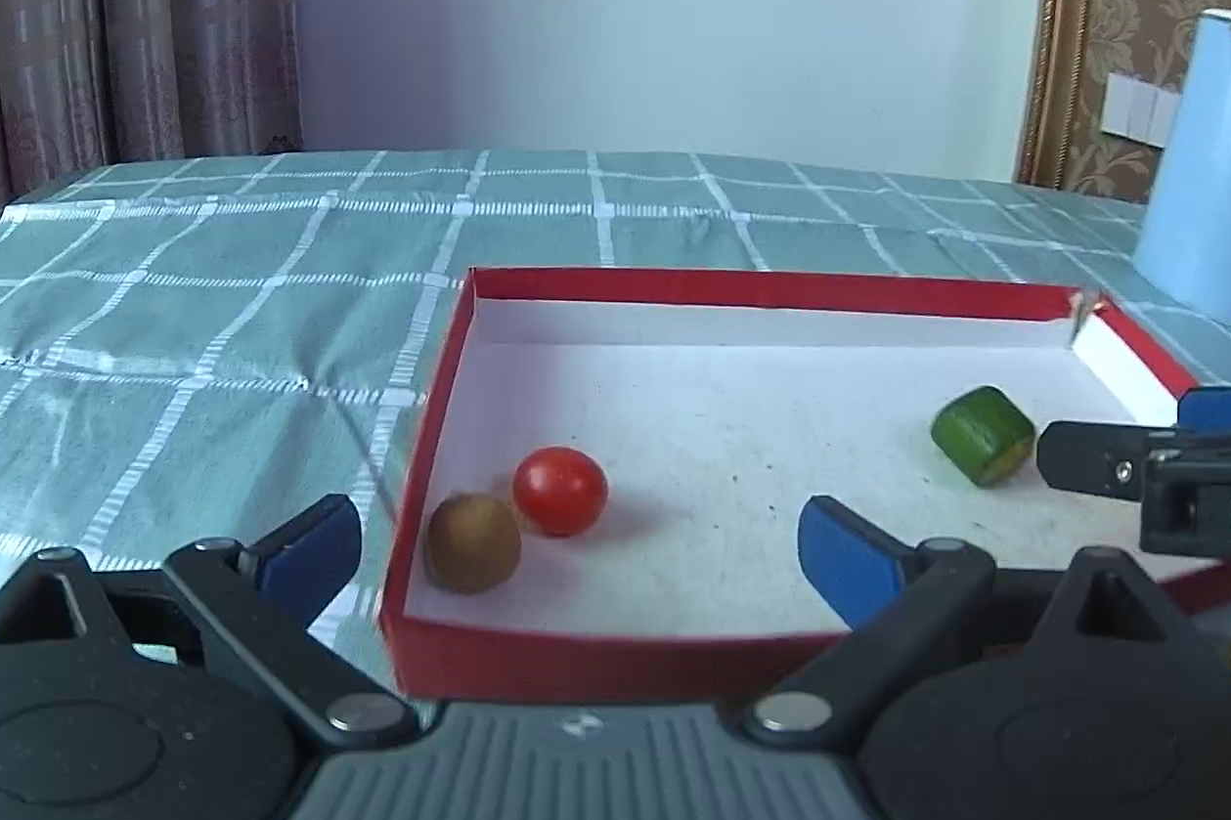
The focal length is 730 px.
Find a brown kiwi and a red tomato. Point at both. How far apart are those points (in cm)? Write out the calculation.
Brown kiwi: at (472, 544), depth ~ 18.4 cm
Red tomato: at (560, 491), depth ~ 20.7 cm
Difference in the image plane ~ 2.5 cm
Depth difference = 20.7 - 18.4 = 2.3 cm
Straight-line distance = sqrt(difference in the image plane**2 + depth difference**2) = sqrt(2.5**2 + 2.3**2) = 3.4 cm
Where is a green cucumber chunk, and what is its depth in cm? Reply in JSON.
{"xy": [984, 437], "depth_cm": 23.0}
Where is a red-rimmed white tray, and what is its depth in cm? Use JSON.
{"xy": [798, 285], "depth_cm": 31.8}
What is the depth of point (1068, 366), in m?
0.314
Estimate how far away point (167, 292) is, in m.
0.350
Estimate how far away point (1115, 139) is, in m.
0.851
